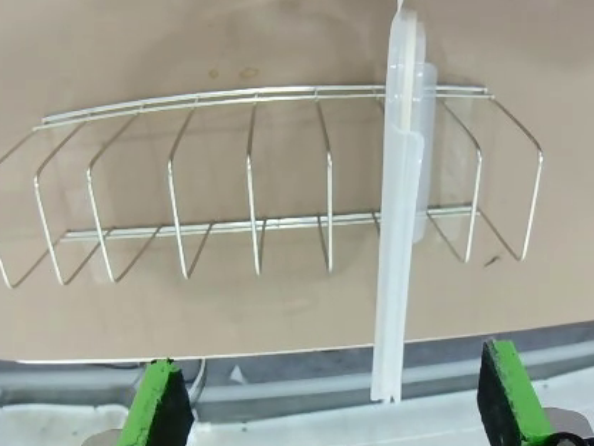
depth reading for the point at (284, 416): 1623 mm
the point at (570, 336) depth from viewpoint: 1549 mm
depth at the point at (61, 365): 1697 mm
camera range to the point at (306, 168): 342 mm
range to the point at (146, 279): 378 mm
